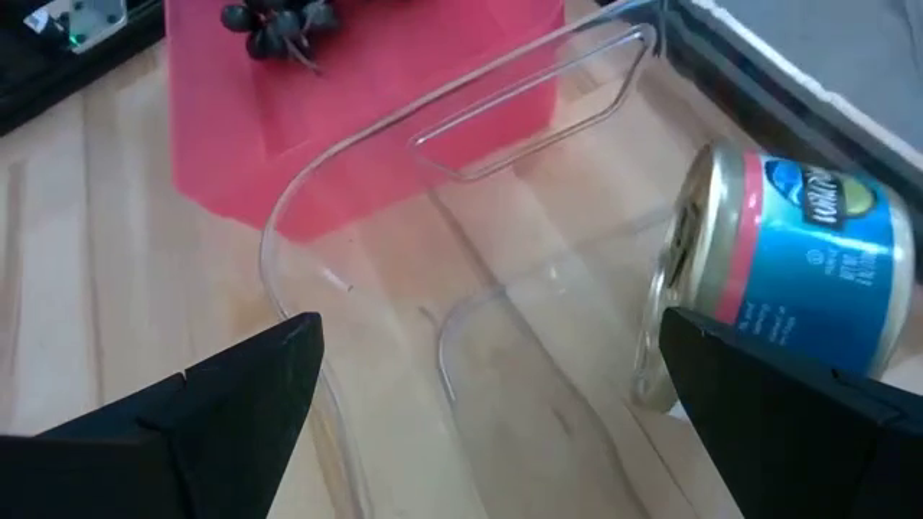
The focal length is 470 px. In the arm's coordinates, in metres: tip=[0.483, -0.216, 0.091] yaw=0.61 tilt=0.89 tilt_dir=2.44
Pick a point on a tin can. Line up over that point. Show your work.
Tin can: at (786, 257)
Going straight down, the gripper lands at: (556, 405)
Error right in the picture ≈ 0.063 m
Error up in the picture ≈ 0.013 m
Picture right, in the arm's axes = (cos(yaw), sin(yaw)) = (cos(0.61), sin(0.61)) = (0.820, 0.573)
Picture up, in the arm's axes = (-sin(yaw), cos(yaw)) = (-0.573, 0.820)
Move = error right · picture right + error up · picture up = 0.063 · (0.820, 0.573) + 0.013 · (-0.573, 0.820) = (0.044, 0.047) m
Goal = tip + move = (0.483, -0.216) + (0.044, 0.047) = (0.527, -0.169) m
Length of the move = √(0.044² + 0.047²) = 0.064 m
Lined up before moving (within 0.02 m)? 0.064 ≥ 0.02, so no
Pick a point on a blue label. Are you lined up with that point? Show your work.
Blue label: at (822, 267)
Going straight down, the gripper lands at: (556, 405)
Error right in the picture ≈ 0.069 m
Error up in the picture ≈ 0.010 m
Picture right, in the arm's axes = (cos(yaw), sin(yaw)) = (cos(0.61), sin(0.61)) = (0.820, 0.573)
Picture up, in the arm's axes = (-sin(yaw), cos(yaw)) = (-0.573, 0.820)
Move = error right · picture right + error up · picture up = 0.069 · (0.820, 0.573) + 0.010 · (-0.573, 0.820) = (0.051, 0.048) m
Goal = tip + move = (0.483, -0.216) + (0.051, 0.048) = (0.534, -0.168) m
Length of the move = √(0.051² + 0.048²) = 0.070 m
Lined up (within 0.02 m)? 0.070 ≥ 0.02, so no
